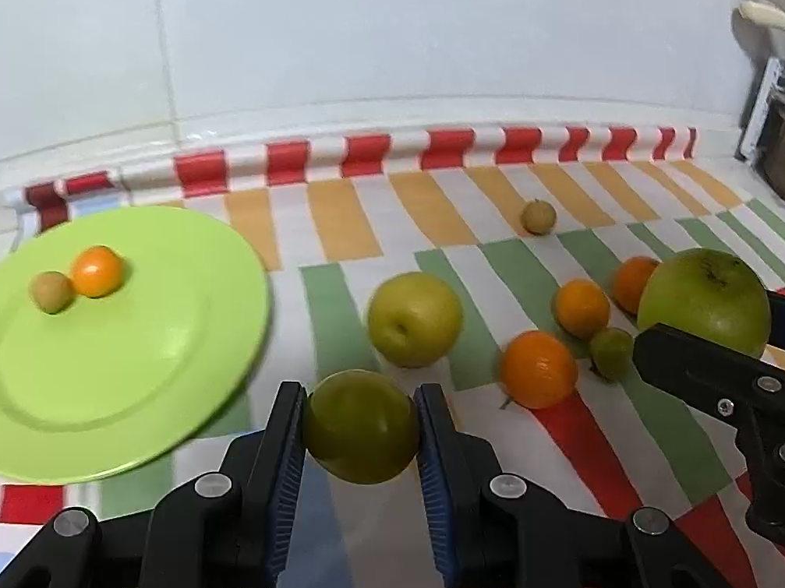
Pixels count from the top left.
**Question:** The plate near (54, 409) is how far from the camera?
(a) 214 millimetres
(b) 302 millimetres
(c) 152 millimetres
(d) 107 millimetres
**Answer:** (a)

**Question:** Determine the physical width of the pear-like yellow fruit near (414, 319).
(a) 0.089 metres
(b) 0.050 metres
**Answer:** (b)

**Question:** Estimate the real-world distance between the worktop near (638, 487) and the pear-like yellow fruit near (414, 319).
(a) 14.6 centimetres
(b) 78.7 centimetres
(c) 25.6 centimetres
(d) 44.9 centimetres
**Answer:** (a)

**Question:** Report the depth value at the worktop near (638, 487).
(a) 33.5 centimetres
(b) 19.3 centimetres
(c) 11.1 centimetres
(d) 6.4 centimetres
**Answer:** (b)

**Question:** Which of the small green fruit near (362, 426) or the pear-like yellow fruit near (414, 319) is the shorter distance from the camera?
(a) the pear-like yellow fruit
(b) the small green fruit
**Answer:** (b)

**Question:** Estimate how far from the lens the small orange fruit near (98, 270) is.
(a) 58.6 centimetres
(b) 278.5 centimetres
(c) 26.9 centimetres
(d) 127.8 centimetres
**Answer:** (c)

